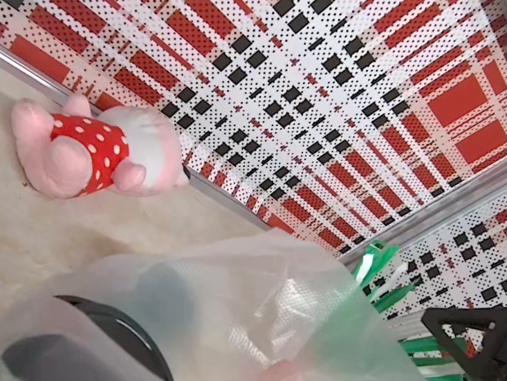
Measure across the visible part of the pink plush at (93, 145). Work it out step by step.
Physical size ≈ 16.3 cm
Opposite edges: (17, 148), (179, 143)
Size in the image = √((179 − 17)² + (148 − 143)²) = 162 px
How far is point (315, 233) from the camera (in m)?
0.911
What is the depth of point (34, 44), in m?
0.549
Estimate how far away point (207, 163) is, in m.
0.744
